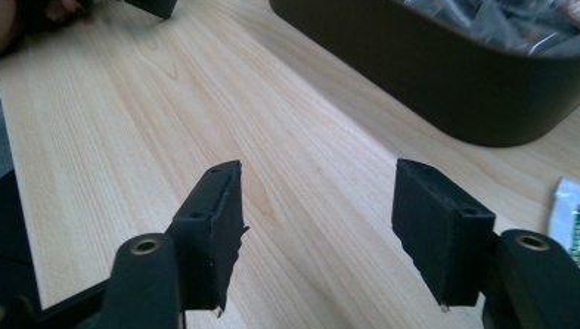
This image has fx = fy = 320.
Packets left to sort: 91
- Estimate the distance from the camera to pixel [174, 186]. Measure in inches.
- 8 inches
- depth from camera for pixel [473, 164]
Measure in inches.
- 7 inches
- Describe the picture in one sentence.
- Two black gripper fingers reach over a light wood-grain table, with a dark rounded container of clear plastic packets at the upper right.
- Looking at this photo, what's the depth of the brown box seen at [458, 78], in inches?
- 6 inches
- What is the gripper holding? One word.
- Nothing
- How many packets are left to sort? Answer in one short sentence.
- There are 91 packets left to sort.
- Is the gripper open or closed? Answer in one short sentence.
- The gripper is open.
